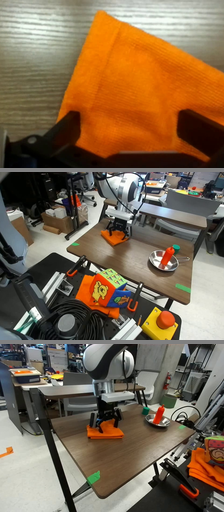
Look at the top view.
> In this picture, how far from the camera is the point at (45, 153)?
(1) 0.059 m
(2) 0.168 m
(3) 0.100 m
(3)
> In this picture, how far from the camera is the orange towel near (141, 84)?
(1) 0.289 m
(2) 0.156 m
(2)
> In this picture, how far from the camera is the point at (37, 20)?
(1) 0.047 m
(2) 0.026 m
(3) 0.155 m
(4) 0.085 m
(3)
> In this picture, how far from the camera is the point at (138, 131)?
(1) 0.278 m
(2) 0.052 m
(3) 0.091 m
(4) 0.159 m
(4)
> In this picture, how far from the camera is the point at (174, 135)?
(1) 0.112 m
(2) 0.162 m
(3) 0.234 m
(2)
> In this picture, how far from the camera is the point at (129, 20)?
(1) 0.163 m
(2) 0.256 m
(1)
